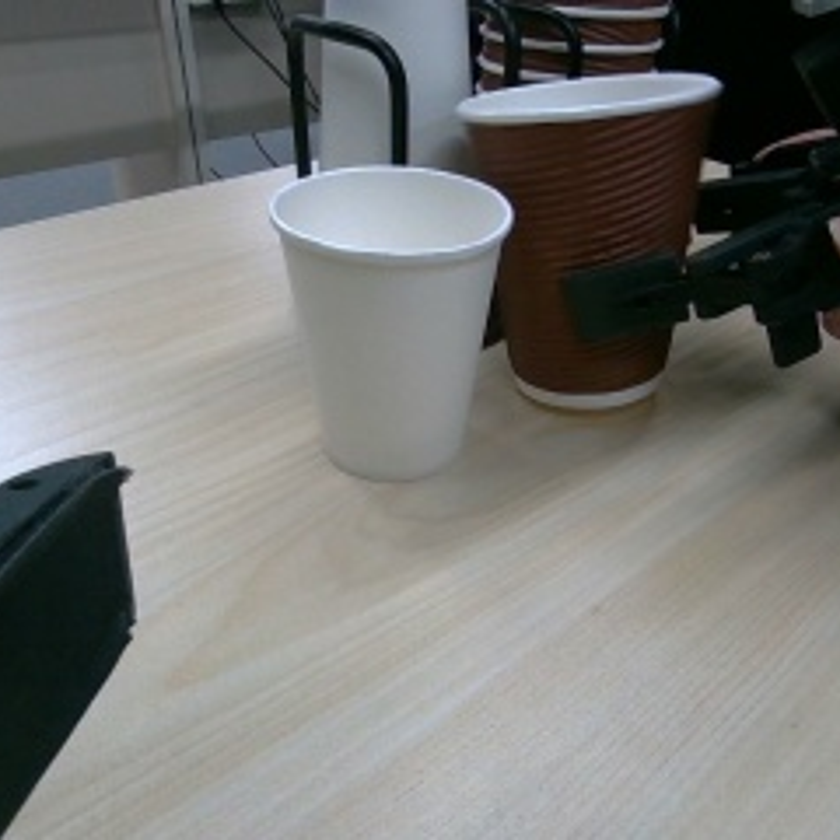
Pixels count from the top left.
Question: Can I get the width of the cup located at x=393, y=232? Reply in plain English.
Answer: About 6.0 cm across.

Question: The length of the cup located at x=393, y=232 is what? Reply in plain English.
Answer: Somewhere around 10.6 cm.

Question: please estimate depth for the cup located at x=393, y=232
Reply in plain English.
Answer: Depth: 27.3 cm.

